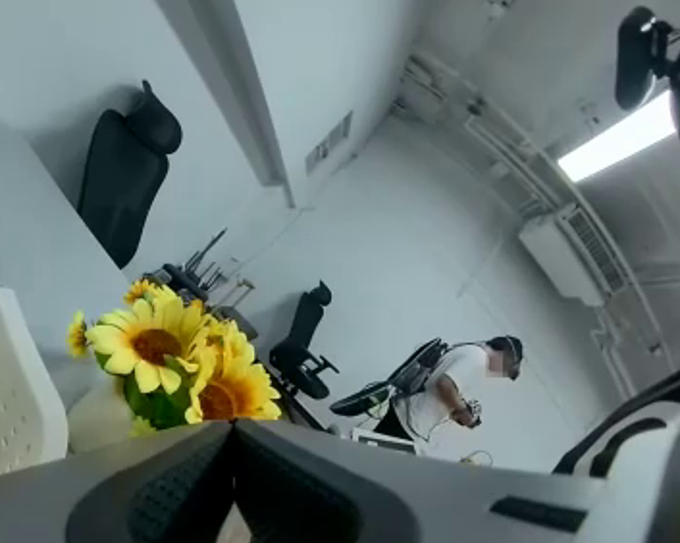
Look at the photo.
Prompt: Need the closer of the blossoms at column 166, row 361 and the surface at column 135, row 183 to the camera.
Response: the blossoms at column 166, row 361

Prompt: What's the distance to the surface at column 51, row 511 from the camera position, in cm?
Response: about 2.9 centimetres

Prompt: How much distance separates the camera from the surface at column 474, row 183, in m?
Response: about 3.120 metres

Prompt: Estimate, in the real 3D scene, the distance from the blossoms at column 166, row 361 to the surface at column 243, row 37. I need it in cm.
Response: about 108.7 centimetres

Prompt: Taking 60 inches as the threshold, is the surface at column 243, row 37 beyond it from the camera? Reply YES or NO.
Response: NO

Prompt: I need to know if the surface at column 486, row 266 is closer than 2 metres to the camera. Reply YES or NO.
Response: NO

